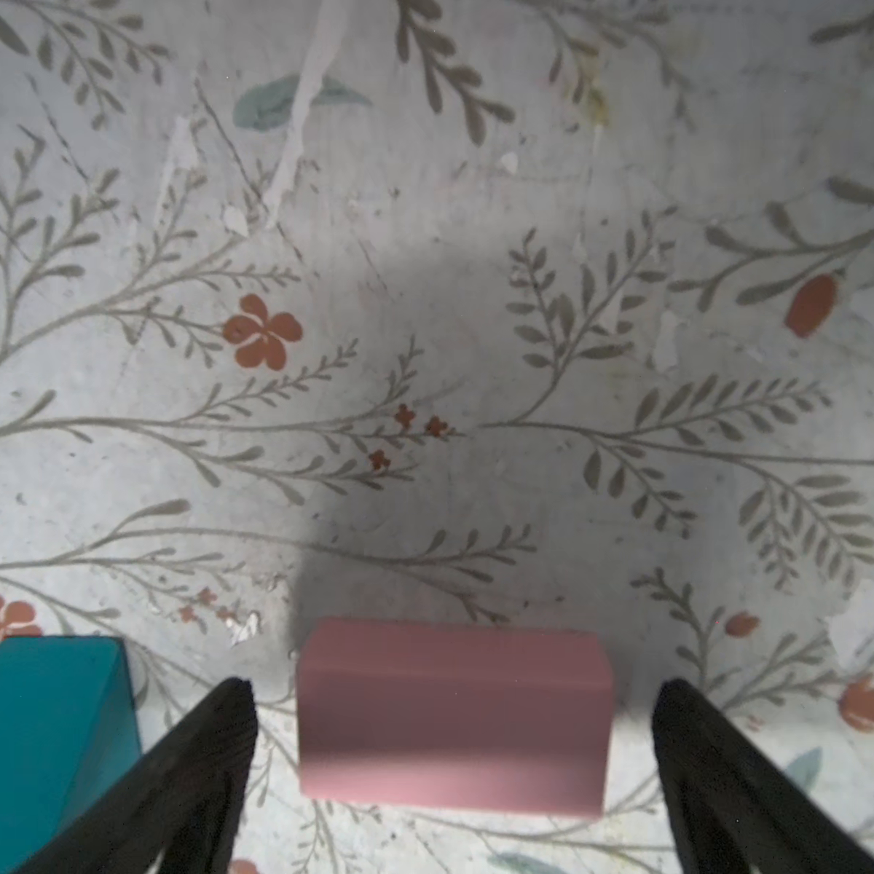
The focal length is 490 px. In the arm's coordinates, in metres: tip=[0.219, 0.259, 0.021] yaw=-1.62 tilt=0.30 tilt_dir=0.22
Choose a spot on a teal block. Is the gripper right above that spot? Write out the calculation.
Teal block: at (46, 741)
Going straight down, the gripper lands at: (450, 706)
Gap right in the picture ≈ -0.083 m
Gap up in the picture ≈ -0.010 m
Picture right, in the arm's axes = (cos(yaw), sin(yaw)) = (cos(-1.62), sin(-1.62)) = (-0.049, -0.999)
Picture up, in the arm's axes = (-sin(yaw), cos(yaw)) = (0.999, -0.049)
Move = gap right × picture right + gap up × picture up = -0.083 × (-0.049, -0.999) + (-0.010) × (0.999, -0.049) = (-0.006, 0.083) m
Goal = tip + move = (0.219, 0.259) + (-0.006, 0.083) = (0.213, 0.342) m
Distance to move = √((-0.006)² + 0.083²) = 0.083 m
Lined up (within 0.02 m)? 0.083 ≥ 0.02, so no
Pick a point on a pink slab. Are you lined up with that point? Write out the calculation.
Pink slab: at (439, 714)
Going straight down, the gripper lands at: (450, 706)
Gap right in the picture ≈ -0.002 m
Gap up in the picture ≈ 0.000 m
Picture right, in the arm's axes = (cos(yaw), sin(yaw)) = (cos(-1.62), sin(-1.62)) = (-0.049, -0.999)
Picture up, in the arm's axes = (-sin(yaw), cos(yaw)) = (0.999, -0.049)
Move = gap right × picture right + gap up × picture up = -0.002 × (-0.049, -0.999) + 0.000 × (0.999, -0.049) = (0.000, 0.002) m
Goal = tip + move = (0.219, 0.259) + (0.000, 0.002) = (0.219, 0.261) m
Distance to move = √(0.000² + 0.002²) = 0.002 m
Lined up (within 0.02 m)? 0.002 < 0.02, so yes
